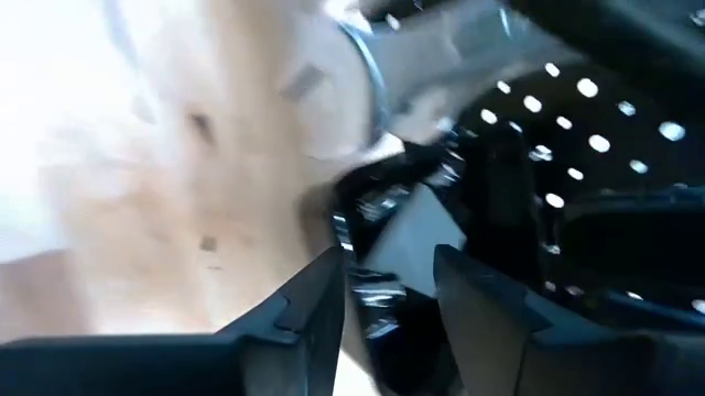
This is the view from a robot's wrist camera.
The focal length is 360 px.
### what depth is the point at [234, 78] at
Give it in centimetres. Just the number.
19.7

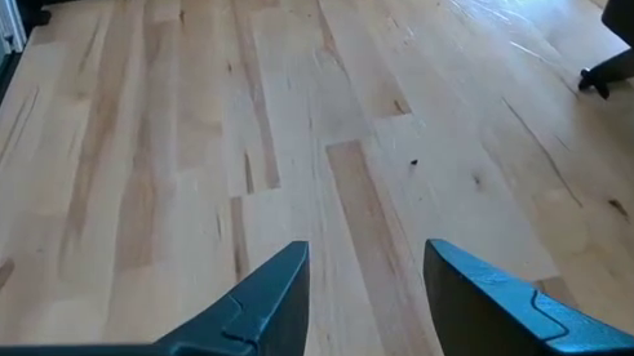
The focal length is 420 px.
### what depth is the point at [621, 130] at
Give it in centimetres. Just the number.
35.2

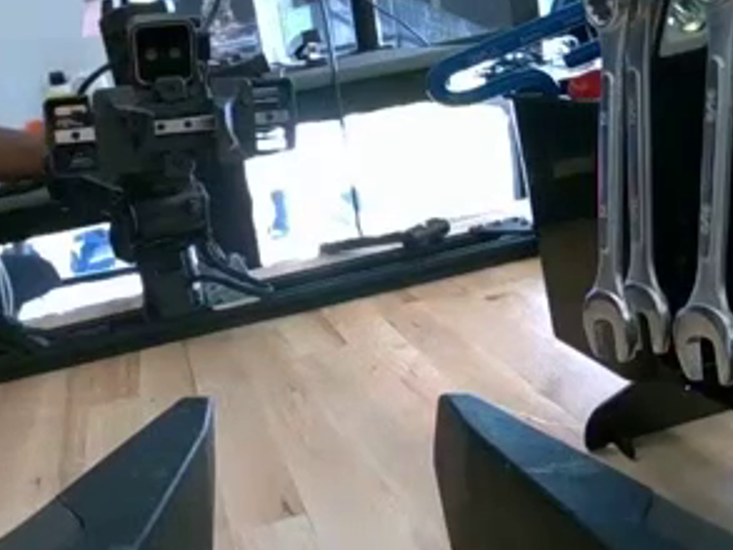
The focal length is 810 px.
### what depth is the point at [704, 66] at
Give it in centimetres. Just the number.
29.1

